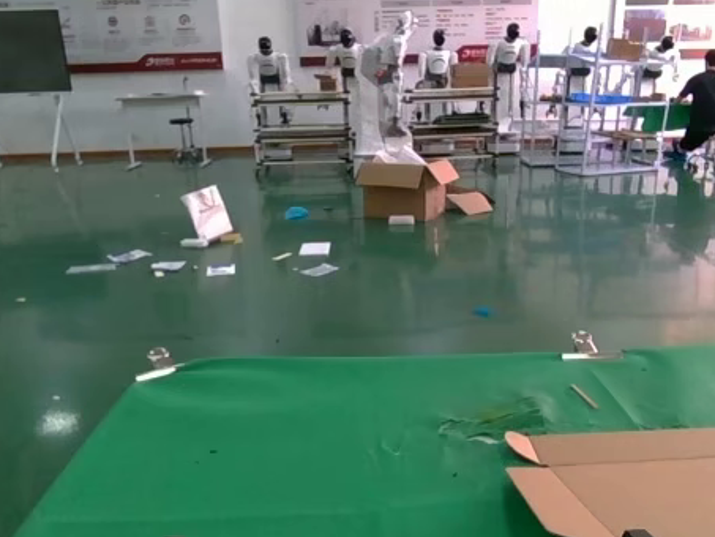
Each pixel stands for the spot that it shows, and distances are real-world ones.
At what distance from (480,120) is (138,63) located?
3239mm

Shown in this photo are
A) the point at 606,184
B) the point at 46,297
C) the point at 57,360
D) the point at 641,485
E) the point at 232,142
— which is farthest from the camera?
the point at 232,142

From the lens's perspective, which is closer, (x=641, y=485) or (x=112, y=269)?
(x=641, y=485)

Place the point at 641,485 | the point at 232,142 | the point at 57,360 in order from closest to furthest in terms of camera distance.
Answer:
the point at 641,485 < the point at 57,360 < the point at 232,142

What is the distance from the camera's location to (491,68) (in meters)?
5.587

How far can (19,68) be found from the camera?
582.6cm

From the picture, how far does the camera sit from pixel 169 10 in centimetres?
570.3

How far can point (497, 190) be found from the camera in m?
5.042

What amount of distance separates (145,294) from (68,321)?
0.428m

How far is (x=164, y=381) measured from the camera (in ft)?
2.522

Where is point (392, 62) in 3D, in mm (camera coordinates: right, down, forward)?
(248, -1443, 4395)

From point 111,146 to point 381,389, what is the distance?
6.239 m

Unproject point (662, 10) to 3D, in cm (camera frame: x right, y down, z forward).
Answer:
(287.1, -243.1, 576.7)

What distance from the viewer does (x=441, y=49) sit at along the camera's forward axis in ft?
18.118

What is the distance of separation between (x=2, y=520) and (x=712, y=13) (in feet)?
21.760

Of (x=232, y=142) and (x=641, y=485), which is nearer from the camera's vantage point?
(x=641, y=485)

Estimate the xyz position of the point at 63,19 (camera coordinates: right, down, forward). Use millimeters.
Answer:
(-2614, -2214, 5675)

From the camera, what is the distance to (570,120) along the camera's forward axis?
5722 mm

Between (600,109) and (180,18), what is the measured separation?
3842 millimetres

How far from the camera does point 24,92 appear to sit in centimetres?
592.8

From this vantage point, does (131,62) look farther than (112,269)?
Yes

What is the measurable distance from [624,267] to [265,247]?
2.086 metres

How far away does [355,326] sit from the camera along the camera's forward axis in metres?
2.724
